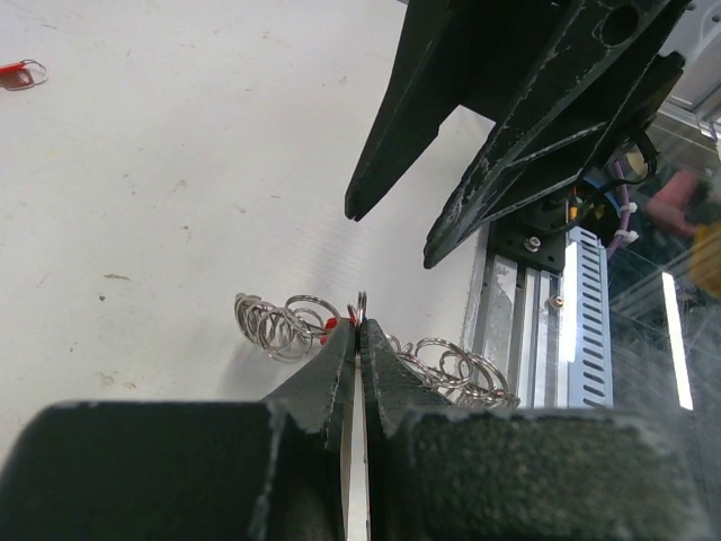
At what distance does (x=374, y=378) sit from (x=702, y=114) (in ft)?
2.449

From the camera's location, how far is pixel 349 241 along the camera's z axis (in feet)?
1.131

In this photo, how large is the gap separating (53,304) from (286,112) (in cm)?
24.6

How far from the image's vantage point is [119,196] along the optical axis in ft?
1.026

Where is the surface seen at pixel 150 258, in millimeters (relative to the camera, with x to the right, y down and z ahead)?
(-141, -11, 295)

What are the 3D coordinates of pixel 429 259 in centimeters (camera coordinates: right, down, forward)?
(2.2, -0.5, 14.1)

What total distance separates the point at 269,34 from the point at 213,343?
1.128 feet

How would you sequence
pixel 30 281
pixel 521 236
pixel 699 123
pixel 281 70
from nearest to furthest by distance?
pixel 30 281 → pixel 521 236 → pixel 281 70 → pixel 699 123

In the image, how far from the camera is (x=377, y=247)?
0.349 metres

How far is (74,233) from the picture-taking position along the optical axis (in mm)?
290

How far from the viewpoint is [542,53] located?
0.401 ft

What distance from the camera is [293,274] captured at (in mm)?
317

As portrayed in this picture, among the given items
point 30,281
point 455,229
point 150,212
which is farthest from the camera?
point 150,212

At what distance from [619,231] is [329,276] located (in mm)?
305

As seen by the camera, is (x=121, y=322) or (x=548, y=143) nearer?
(x=548, y=143)

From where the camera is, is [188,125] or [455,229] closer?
[455,229]

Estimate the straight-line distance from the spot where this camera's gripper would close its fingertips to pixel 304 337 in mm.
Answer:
144

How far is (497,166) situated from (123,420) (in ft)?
0.388

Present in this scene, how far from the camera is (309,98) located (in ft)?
1.375

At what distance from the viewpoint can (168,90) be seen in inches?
14.87

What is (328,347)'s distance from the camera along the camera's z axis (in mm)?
115

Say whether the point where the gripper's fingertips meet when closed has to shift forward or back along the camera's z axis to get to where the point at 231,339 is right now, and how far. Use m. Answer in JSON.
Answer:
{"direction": "forward", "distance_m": 0.131}

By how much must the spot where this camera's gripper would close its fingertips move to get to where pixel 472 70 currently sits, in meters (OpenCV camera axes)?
(0.043, -0.096, 0.018)

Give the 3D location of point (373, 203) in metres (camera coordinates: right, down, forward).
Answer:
(0.004, -0.025, 0.157)

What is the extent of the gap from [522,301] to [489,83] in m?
0.229

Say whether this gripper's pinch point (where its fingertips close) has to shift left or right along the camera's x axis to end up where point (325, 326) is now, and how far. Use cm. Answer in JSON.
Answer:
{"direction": "left", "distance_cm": 2.4}

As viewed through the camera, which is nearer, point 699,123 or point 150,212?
point 150,212
